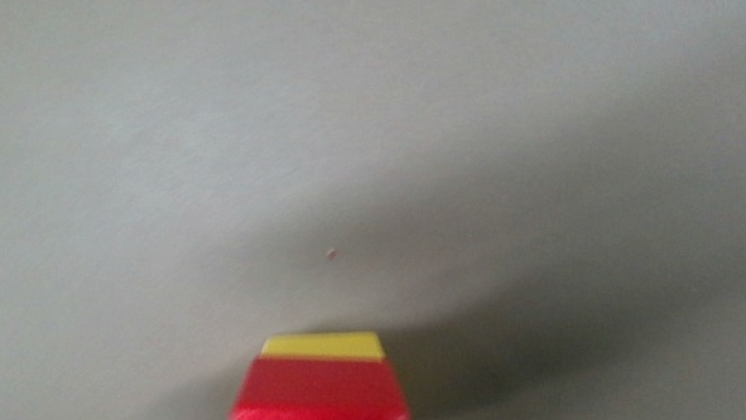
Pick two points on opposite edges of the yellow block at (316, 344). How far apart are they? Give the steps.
Real size ≈ 5.1 cm
Endpoints: (266, 343), (382, 346)
Apparent size = √((382 − 266)² + (346 − 343)²) = 116 px
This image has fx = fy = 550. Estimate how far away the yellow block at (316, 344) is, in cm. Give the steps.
Depth = focal length × real size ÷ apparent size = 550 × 5.1 ÷ 116 = 24.2 cm
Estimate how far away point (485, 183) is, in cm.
24.0
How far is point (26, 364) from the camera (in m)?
0.26
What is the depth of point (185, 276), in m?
0.25
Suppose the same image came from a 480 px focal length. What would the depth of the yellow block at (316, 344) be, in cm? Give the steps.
Depth = focal length × real size ÷ apparent size = 480 × 5.1 ÷ 116 = 21.1 cm
